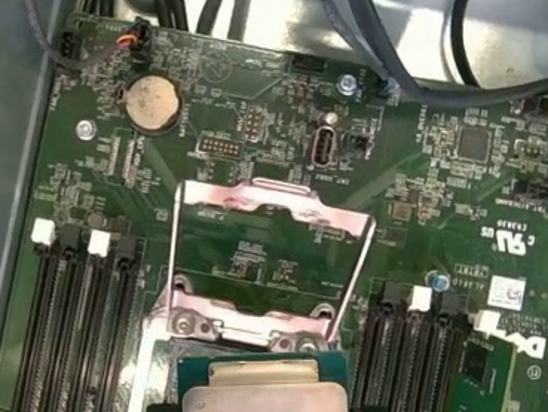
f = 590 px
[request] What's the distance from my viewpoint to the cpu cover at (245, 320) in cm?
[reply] around 21.3 cm
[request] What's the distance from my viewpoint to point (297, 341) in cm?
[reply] around 21.1 cm
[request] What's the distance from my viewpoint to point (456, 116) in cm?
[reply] around 22.9 cm
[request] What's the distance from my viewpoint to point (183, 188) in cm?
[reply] around 21.8 cm
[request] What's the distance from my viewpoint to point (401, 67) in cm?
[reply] around 19.6 cm
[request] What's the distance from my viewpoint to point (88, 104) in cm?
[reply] around 22.1 cm
